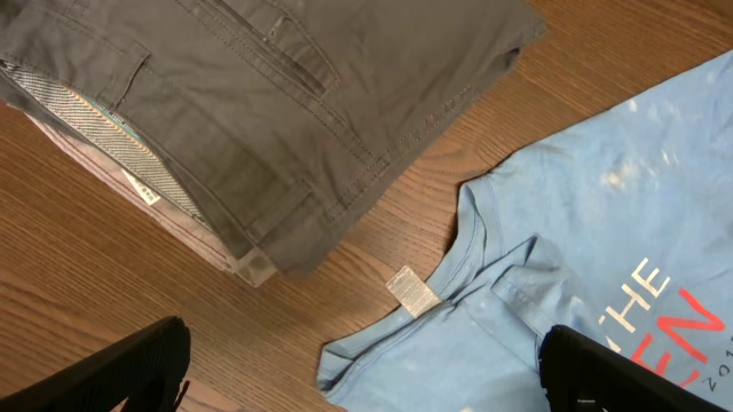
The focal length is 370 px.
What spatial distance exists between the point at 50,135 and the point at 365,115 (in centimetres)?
23.9

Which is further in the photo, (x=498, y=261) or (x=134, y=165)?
(x=498, y=261)

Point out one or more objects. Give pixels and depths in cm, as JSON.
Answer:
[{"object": "neck label", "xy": [410, 290], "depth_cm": 32.0}]

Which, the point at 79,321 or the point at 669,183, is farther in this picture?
the point at 669,183

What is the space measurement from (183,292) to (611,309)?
374mm

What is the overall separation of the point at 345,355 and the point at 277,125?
19.5 centimetres

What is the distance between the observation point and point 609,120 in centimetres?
34.3

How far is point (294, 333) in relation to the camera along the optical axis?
312mm

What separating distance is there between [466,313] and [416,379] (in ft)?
0.231

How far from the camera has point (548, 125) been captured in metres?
0.340

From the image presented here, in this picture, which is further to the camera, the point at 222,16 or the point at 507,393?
the point at 507,393

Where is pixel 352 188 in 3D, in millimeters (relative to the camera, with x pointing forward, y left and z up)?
(237, 10, 12)

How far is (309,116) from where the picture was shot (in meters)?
0.242

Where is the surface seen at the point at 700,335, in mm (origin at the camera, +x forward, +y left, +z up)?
(337, -304, -118)

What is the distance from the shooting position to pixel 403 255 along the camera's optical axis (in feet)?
1.060

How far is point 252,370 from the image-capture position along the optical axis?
30.8 centimetres

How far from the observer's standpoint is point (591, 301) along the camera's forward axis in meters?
0.331

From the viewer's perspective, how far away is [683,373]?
0.334 metres
